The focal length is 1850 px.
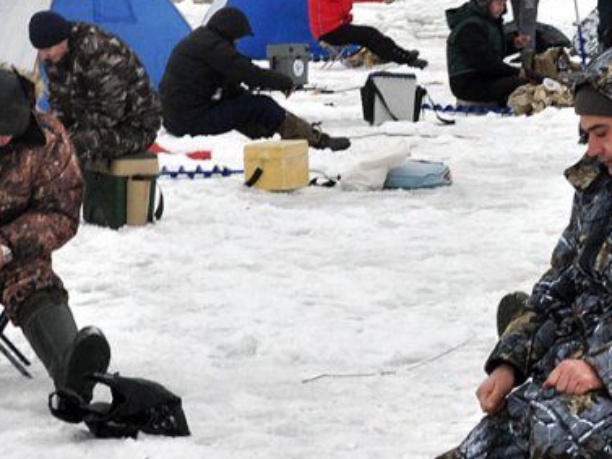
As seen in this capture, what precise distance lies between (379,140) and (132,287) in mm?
4764

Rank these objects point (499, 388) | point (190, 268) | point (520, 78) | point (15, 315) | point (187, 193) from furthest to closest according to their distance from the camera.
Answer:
1. point (520, 78)
2. point (187, 193)
3. point (190, 268)
4. point (15, 315)
5. point (499, 388)

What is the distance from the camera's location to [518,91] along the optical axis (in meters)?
13.9

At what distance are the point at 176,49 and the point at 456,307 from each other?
198 inches

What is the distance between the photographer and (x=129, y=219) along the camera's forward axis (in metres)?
9.28

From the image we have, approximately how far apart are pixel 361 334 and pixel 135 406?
1.58m

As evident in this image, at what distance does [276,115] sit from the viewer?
11.8m

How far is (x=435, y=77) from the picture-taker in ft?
54.0

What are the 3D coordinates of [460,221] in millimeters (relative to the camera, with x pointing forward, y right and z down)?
(9460, 788, -40)

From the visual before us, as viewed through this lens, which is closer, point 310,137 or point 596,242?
point 596,242

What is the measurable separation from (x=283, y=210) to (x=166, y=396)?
4256 mm

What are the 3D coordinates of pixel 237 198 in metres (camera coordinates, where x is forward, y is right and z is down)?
(10.18, -0.37, -0.17)

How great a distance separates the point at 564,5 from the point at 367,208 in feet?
42.8

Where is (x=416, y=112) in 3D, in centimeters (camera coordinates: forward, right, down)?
(1344, 80, -85)

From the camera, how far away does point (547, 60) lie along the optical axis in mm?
14664

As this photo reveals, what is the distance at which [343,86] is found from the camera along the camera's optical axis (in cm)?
1579

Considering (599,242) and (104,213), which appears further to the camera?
(104,213)

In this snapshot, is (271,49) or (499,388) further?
(271,49)

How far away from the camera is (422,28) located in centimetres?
2134

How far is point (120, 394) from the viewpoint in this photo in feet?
18.3

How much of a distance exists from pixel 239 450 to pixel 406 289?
244 cm

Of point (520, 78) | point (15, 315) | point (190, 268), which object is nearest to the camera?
point (15, 315)

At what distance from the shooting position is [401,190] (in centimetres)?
1044
